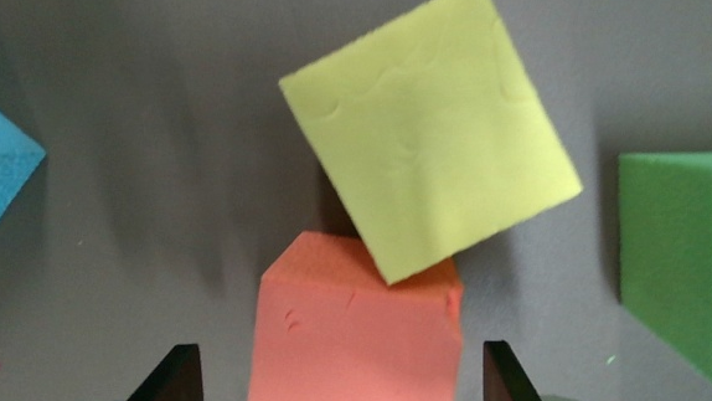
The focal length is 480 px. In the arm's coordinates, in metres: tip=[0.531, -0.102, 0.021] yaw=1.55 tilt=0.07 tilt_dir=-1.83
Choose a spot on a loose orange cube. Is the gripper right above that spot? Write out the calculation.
Loose orange cube: at (351, 368)
Where the gripper would land: (343, 351)
Gap right in the image ≈ 0.007 m
Gap up in the image ≈ 0.011 m, ignoring height (the point only appears below the landing spot because of the viewpoint)
Image right, in the arm's axes = (cos(yaw), sin(yaw)) = (cos(1.55), sin(1.55)) = (0.021, 1.000)
Image up, in the arm's axes = (-sin(yaw), cos(yaw)) = (-1.000, 0.021)
Move = gap right × image right + gap up × image up = 0.007 × (0.021, 1.000) + 0.011 × (-1.000, 0.021) = (-0.011, 0.007) m
Target = tip + move = (0.531, -0.102) + (-0.011, 0.007) = (0.520, -0.095) m
Length of the move = √((-0.011)² + 0.007²) = 0.013 m
Lined up (within 0.02 m)? 0.013 < 0.02, so yes
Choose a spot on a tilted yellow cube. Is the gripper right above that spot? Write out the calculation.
Tilted yellow cube: at (429, 130)
Where the gripper would land: (343, 351)
Gap right in the image ≈ 0.027 m
Gap up in the image ≈ 0.076 m
Image right, in the arm's axes = (cos(yaw), sin(yaw)) = (cos(1.55), sin(1.55)) = (0.021, 1.000)
Image up, in the arm's axes = (-sin(yaw), cos(yaw)) = (-1.000, 0.021)
Move = gap right × image right + gap up × image up = 0.027 × (0.021, 1.000) + 0.076 × (-1.000, 0.021) = (-0.075, 0.029) m
Target = tip + move = (0.531, -0.102) + (-0.075, 0.029) = (0.456, -0.073) m
Length of the move = √((-0.075)² + 0.029²) = 0.080 m
Lined up (within 0.02 m)? 0.080 ≥ 0.02, so no
